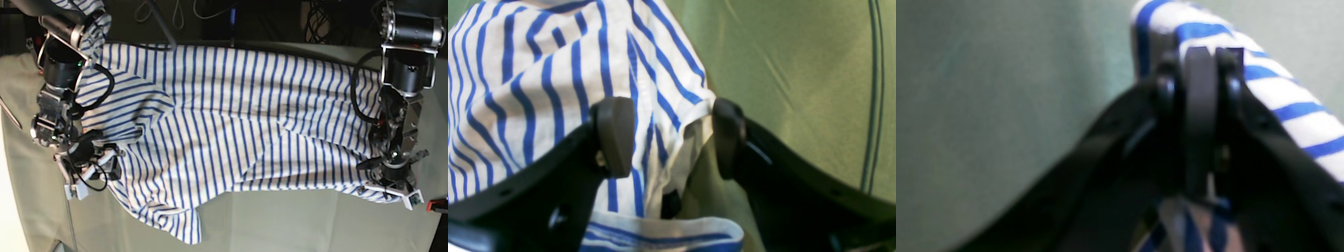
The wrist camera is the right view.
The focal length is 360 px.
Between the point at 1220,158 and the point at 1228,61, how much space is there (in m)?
0.029

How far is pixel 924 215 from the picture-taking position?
19.0cm

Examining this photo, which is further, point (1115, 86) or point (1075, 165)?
point (1115, 86)

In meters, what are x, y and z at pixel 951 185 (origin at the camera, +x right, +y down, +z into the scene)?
(-0.078, 0.028, 0.191)

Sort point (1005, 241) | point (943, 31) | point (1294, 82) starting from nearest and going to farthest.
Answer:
point (1005, 241)
point (1294, 82)
point (943, 31)

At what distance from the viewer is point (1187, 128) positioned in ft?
0.322

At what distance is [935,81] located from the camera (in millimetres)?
210

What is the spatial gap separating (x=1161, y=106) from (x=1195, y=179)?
2.5 cm

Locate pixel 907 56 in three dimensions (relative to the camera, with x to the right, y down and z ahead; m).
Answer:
(-0.115, -0.040, 0.218)

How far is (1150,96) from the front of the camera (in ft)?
0.320

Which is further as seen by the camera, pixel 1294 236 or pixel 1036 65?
pixel 1036 65

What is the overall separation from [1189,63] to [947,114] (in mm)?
148

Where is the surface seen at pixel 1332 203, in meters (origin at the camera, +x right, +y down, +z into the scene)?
(0.038, 0.014, 0.059)

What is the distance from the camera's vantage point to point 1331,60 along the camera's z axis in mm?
171

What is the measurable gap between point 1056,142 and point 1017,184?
0.087 feet

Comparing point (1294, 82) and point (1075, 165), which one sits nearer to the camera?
point (1075, 165)

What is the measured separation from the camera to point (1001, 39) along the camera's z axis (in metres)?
0.211

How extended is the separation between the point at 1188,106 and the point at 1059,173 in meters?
0.040

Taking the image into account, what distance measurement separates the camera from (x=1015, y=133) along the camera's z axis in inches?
7.60

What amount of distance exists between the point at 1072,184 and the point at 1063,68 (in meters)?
0.136

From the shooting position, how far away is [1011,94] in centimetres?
20.0

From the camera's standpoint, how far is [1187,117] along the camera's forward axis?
3.83 inches

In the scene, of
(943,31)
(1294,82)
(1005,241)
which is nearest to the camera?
(1005,241)
